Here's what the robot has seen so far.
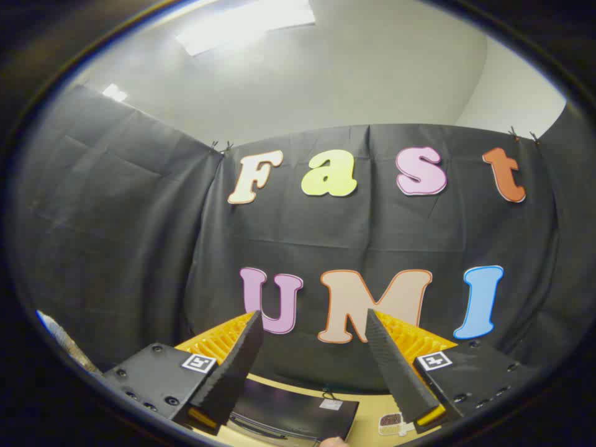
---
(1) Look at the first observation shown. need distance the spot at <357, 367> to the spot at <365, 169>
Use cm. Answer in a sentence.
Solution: Going straight from the spot at <357, 367> to the spot at <365, 169> covers 83.1 centimeters.
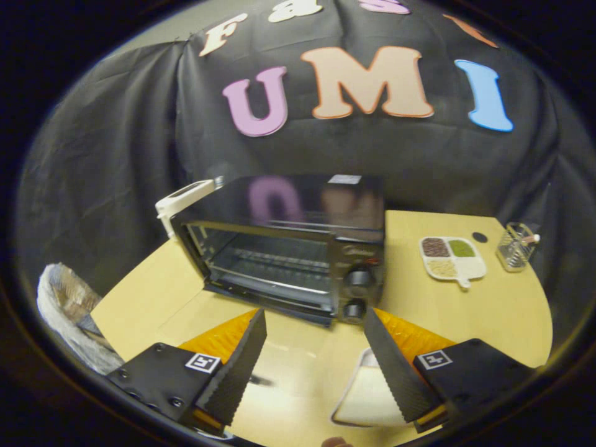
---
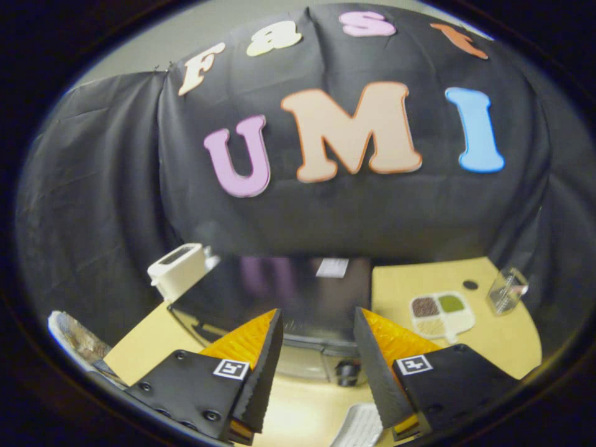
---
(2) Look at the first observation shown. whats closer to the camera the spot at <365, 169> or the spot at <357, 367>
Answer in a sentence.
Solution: Of the spot at <365, 169> and the spot at <357, 367>, the shallower in depth is the spot at <357, 367>.
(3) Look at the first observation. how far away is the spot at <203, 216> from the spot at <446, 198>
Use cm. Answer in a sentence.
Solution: The straight-line distance between the spot at <446, 198> and the spot at <203, 216> is 106.6 centimeters.
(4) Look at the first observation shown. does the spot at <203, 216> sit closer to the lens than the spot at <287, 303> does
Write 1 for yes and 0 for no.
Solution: 0
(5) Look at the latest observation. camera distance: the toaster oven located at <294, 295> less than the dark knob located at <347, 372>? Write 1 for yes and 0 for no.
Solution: 0
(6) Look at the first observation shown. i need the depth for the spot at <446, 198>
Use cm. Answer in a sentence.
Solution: The distance from the camera to the spot at <446, 198> is 55.1 centimeters.
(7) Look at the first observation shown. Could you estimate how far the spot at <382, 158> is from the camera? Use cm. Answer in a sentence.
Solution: The spot at <382, 158> sits 70.5 centimeters from the camera.
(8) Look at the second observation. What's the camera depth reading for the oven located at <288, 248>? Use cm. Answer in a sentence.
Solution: As far as I can tell, the oven located at <288, 248> is 40.3 centimeters from the camera.
